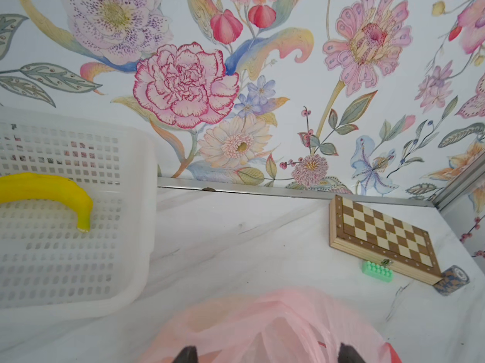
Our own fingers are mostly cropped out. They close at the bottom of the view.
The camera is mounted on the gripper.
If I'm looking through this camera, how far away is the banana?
350mm.
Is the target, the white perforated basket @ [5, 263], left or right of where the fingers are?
Left.
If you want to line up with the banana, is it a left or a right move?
Left.
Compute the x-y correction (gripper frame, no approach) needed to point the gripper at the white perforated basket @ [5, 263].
318mm to the left, 103mm down.
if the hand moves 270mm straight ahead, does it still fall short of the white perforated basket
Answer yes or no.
No.
